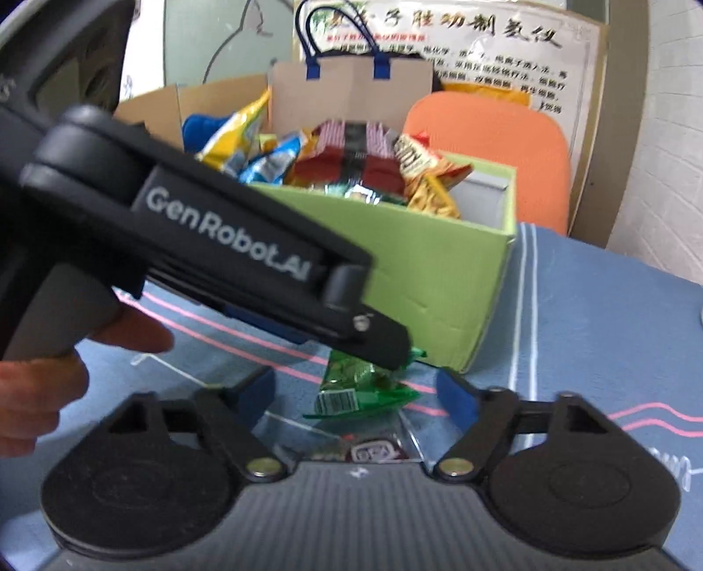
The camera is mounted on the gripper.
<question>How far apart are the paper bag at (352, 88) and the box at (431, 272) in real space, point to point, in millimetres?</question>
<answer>729 millimetres.</answer>
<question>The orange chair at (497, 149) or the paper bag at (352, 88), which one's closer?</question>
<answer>The orange chair.</answer>
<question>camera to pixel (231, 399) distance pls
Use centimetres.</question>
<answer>9.0 centimetres.</answer>
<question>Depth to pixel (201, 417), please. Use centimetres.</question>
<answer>7.2 centimetres.</answer>
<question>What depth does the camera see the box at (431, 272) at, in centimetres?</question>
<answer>15.3 centimetres.</answer>
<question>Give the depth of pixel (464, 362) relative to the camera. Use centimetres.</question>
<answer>17.5 centimetres.</answer>
